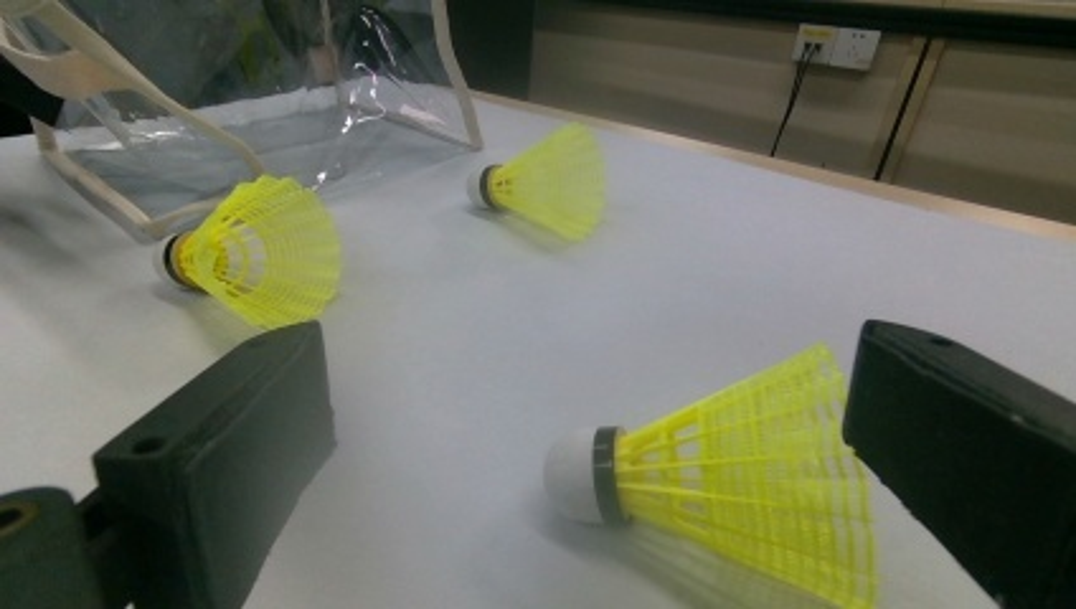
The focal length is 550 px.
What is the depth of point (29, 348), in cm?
22.2
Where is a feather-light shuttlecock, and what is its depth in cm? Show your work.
Pixel: (546, 183)
Opposite edges: (525, 152), (570, 240)
Size in pixels = sqrt((570 - 525)^2 + (240 - 152)^2) = 99 px
Physical size: about 5.6 cm
Distance from the camera = focal length * physical size / size in pixels = 550 * 5.6 / 99 = 31.1 cm
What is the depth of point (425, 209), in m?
0.345
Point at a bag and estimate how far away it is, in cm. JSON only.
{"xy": [227, 85], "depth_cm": 35.2}
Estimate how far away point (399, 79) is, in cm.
39.5
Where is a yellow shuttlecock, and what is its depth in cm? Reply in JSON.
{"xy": [260, 255], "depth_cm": 26.0}
